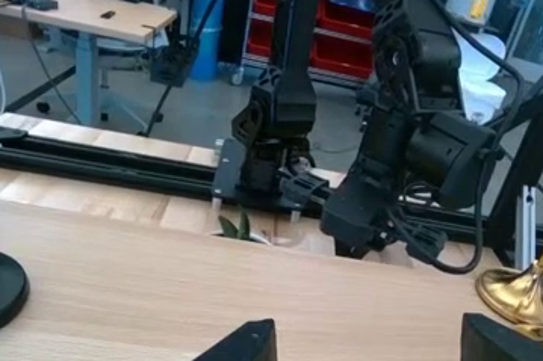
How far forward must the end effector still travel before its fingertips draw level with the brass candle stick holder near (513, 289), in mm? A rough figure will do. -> Approximately 204 mm.
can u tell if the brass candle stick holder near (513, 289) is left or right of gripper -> Right, judging by the image.
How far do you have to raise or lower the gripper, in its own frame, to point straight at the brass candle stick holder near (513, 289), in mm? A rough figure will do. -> You'd move 79 mm down.
